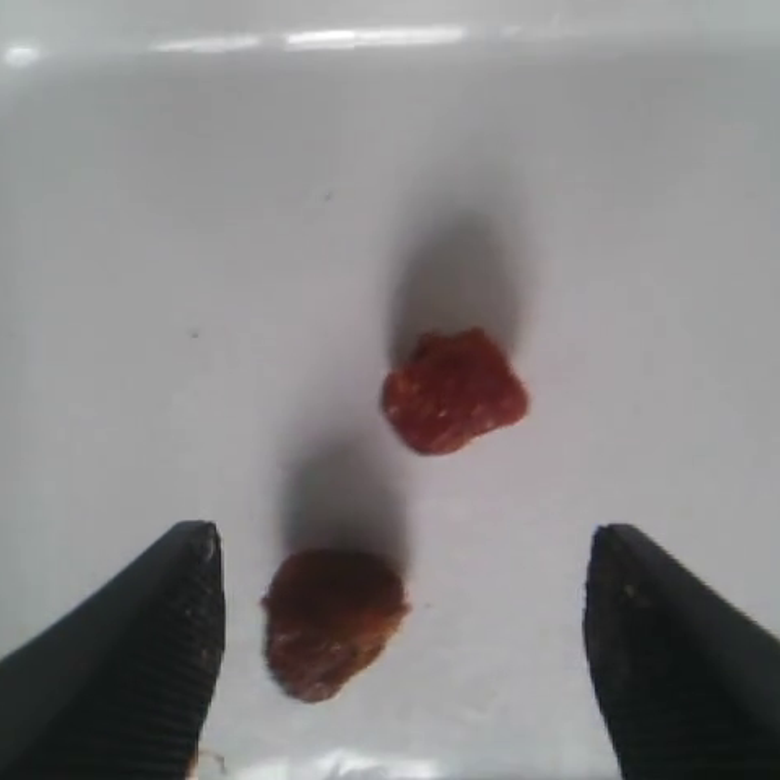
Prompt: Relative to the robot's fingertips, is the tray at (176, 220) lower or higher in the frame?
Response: In the frame, the tray at (176, 220) appears higher than the robot's fingertips.

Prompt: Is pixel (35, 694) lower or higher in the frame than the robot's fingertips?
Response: In the frame, pixel (35, 694) appears lower than the robot's fingertips.

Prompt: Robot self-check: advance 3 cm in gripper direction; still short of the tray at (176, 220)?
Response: Yes.

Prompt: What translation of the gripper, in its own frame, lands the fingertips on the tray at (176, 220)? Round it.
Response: In the gripper's frame, the offset from the fingertips to the tray at (176, 220) is 4 cm to the left, 4 cm up and 6 cm forward.

